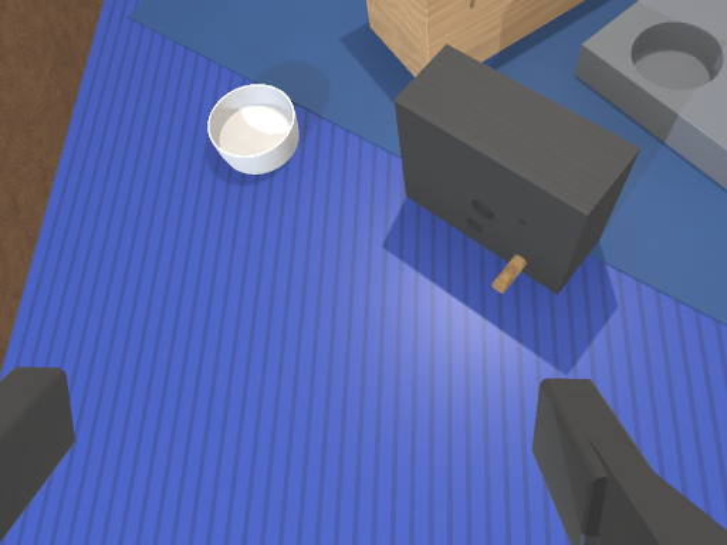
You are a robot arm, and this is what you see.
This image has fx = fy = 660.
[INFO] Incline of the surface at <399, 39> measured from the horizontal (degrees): 90°
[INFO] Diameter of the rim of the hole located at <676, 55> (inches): 2 inches
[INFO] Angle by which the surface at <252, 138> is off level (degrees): 0°
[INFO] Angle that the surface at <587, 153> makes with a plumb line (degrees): 90°
